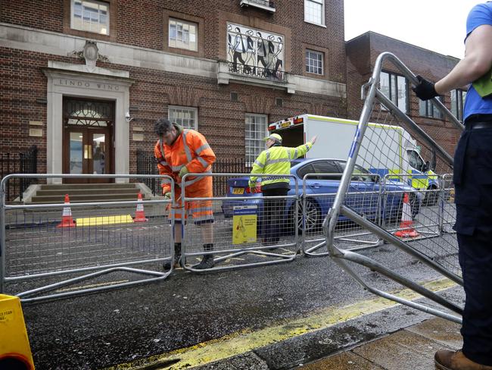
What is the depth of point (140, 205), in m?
4.191
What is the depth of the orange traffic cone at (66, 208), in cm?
368.9
